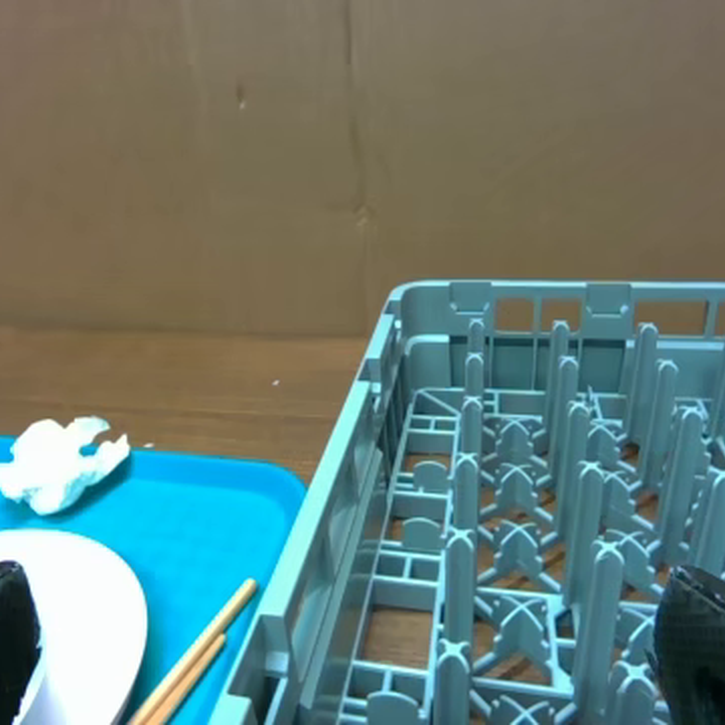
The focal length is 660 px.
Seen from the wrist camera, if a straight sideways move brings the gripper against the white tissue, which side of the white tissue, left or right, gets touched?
Right

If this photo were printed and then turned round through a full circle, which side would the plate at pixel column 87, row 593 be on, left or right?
Left

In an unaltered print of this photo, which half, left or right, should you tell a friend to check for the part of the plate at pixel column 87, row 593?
Left

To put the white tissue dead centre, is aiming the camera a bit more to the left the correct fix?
Yes

